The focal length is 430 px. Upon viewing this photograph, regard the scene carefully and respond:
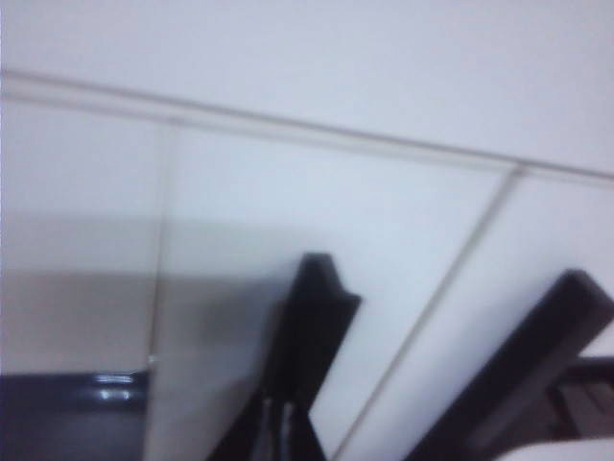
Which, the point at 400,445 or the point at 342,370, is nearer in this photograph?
the point at 342,370

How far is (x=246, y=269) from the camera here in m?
0.093

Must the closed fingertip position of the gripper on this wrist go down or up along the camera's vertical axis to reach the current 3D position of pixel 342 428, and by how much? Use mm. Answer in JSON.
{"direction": "down", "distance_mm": 28}

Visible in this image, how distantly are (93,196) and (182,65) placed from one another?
0.094 ft

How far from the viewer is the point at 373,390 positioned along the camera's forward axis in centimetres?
13.4

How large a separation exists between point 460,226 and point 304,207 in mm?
38

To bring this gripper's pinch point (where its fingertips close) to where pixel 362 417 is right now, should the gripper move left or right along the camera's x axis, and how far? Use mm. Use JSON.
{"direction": "right", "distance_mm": 25}

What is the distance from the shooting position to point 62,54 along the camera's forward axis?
63 millimetres

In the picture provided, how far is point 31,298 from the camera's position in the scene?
0.088 meters

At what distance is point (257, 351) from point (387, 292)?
36mm

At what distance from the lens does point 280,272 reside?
9.5cm

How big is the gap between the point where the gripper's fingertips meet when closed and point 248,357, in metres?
0.018

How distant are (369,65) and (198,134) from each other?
1.23 inches

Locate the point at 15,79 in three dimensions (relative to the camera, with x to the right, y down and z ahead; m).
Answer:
(-0.044, -0.022, 0.064)

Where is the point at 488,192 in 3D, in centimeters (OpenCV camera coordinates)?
(3.8, -0.8, 9.4)

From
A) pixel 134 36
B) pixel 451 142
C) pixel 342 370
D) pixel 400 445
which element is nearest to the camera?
pixel 134 36

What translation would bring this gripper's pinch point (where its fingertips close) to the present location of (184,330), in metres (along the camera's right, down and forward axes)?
(-0.021, -0.015, 0.006)

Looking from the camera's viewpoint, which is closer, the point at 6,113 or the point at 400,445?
the point at 6,113

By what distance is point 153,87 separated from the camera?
6.8cm

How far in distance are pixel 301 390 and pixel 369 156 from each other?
5.4cm

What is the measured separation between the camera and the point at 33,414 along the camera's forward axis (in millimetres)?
113

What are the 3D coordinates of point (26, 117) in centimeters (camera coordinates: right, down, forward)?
(-4.4, -1.7, 6.7)

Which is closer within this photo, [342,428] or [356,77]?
[356,77]

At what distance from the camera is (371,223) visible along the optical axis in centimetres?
9.3

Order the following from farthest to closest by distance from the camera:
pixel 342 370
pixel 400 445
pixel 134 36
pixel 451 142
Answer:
pixel 400 445 → pixel 342 370 → pixel 451 142 → pixel 134 36

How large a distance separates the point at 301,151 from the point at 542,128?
49 mm

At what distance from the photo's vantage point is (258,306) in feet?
0.329
